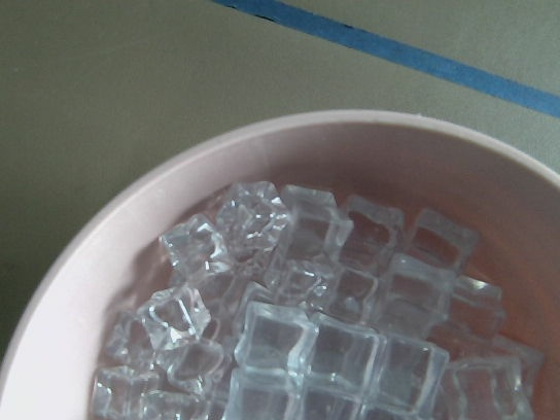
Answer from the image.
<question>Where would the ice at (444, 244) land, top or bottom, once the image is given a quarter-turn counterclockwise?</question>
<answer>top</answer>
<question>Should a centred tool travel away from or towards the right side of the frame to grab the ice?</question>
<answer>towards</answer>
